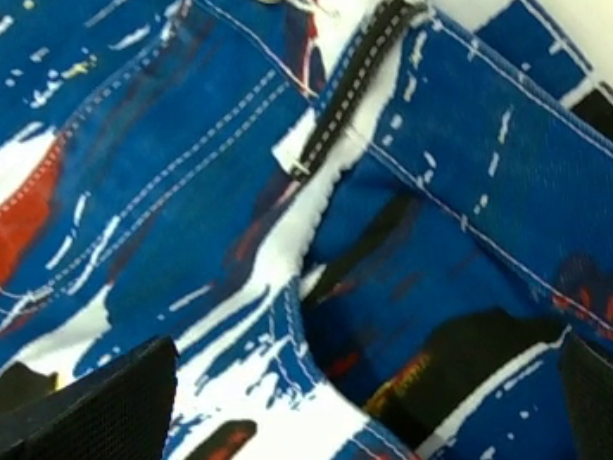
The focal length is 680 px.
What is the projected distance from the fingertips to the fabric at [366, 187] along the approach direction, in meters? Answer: 0.054
